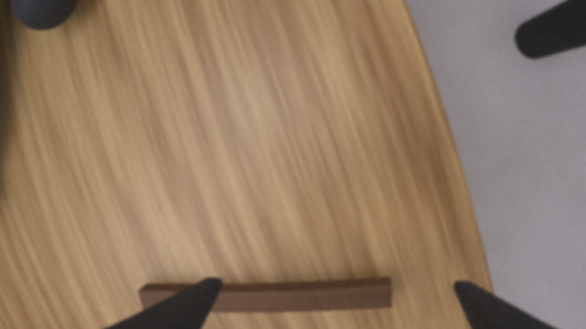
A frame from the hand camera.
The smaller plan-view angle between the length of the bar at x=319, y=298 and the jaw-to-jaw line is 6 degrees.
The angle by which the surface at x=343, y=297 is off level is 0 degrees.
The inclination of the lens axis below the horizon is 78 degrees.
